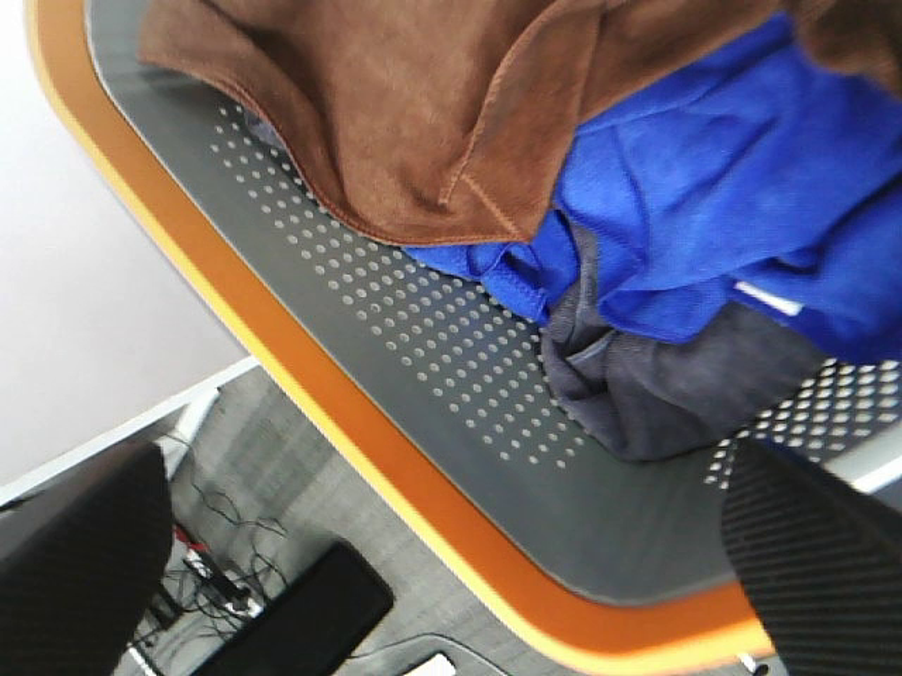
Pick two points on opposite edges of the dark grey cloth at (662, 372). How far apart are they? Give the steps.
Real size: about 10.5 cm
Endpoints: (550, 321), (755, 415)
Size in the image = sqrt((755 - 550)^2 + (415 - 321)^2) = 226 px
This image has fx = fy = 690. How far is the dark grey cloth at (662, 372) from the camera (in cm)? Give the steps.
Distance = focal length * real size / size in the image = 690 * 10.5 / 226 = 32.1 cm
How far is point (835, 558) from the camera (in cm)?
9.2
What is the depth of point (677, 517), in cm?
29.1
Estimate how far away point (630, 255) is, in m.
0.315
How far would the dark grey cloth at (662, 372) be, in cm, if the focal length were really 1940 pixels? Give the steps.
Distance = focal length * real size / size in the image = 1940 * 10.5 / 226 = 90.1 cm
